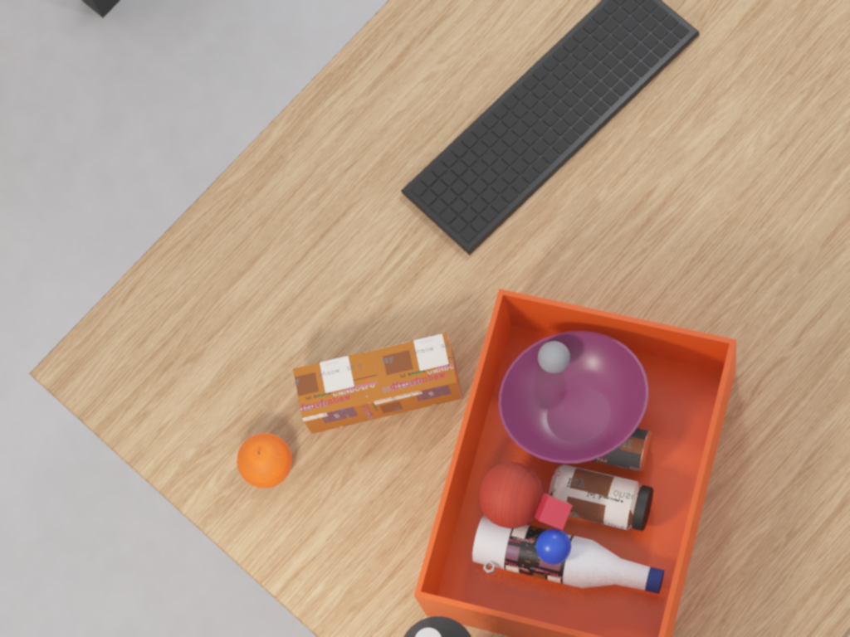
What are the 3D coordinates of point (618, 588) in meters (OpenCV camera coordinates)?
(0.239, 0.333, 2.688)

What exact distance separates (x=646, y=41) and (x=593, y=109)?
11.9 cm

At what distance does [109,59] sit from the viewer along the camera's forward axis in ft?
13.348

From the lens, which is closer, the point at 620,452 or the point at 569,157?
the point at 620,452

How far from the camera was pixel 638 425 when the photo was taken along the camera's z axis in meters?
2.753

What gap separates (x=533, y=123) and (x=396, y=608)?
0.671 metres

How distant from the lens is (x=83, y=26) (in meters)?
4.099

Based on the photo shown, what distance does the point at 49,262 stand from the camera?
3947 millimetres

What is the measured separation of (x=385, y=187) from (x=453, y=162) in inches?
3.86

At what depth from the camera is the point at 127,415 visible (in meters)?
2.852

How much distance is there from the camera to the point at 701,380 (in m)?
2.762

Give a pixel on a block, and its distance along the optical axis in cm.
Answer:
(553, 511), 261.8 cm

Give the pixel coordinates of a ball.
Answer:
(554, 547)

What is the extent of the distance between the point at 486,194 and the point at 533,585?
0.525 meters

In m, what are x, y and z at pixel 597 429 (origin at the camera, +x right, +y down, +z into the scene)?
(0.213, 0.137, 2.691)

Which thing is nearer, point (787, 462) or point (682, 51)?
point (787, 462)

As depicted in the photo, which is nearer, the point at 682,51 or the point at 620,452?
the point at 620,452

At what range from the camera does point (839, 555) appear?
2669mm

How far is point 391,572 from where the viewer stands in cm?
273.6
